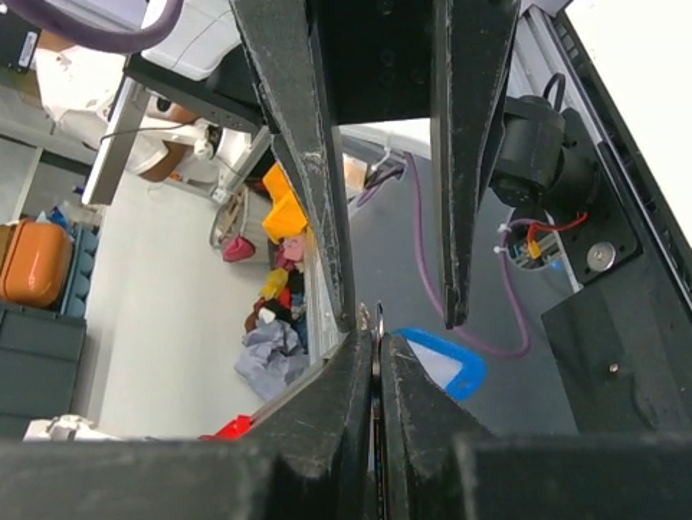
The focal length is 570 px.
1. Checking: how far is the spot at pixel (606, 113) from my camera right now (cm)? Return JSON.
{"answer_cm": 57.8}
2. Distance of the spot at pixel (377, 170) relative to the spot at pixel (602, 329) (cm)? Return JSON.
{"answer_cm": 46.8}
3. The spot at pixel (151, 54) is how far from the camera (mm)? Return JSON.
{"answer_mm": 437}
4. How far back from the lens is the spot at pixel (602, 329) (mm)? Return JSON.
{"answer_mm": 504}
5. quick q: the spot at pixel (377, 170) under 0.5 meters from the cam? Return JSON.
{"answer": false}
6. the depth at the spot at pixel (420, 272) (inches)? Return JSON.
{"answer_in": 29.9}
